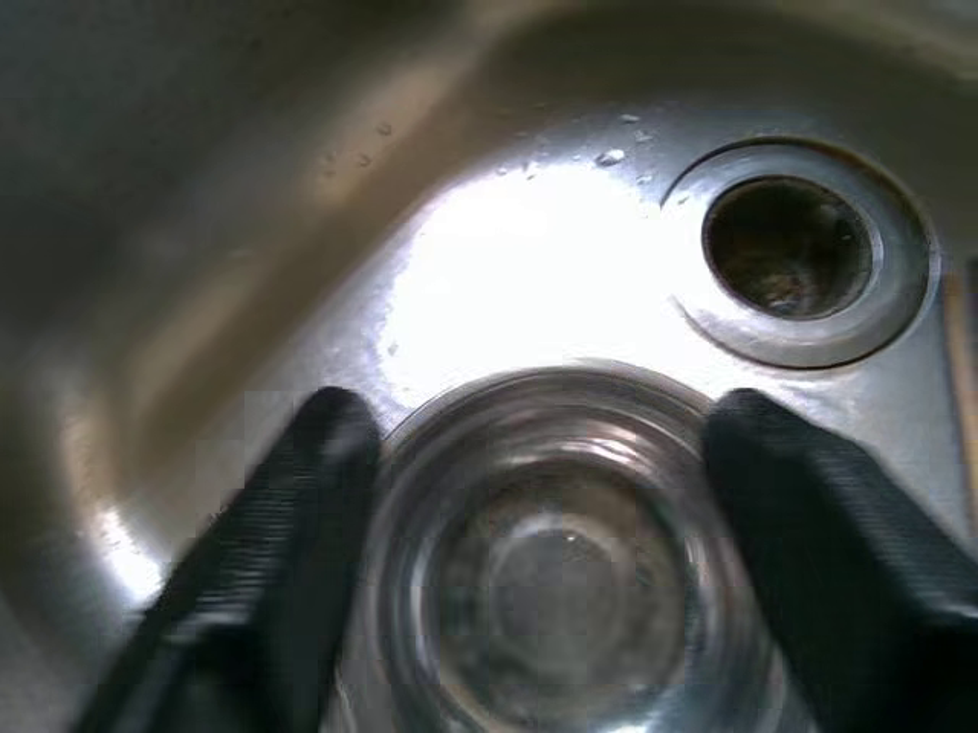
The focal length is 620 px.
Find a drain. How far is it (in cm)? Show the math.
Pixel: (789, 245)
Endpoints: (681, 271), (925, 235)
Size in pixels = √((925 − 681)² + (271 − 235)²) = 247 px
Actual size ≈ 8.9 cm
Distance = focal length × actual size ÷ size in pixels = 620 × 8.9 ÷ 247 = 22.3 cm
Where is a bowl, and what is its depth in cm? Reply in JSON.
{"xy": [557, 565], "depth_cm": 17.4}
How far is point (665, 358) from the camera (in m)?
0.219
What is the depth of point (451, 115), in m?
0.254
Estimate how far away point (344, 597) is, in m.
0.076
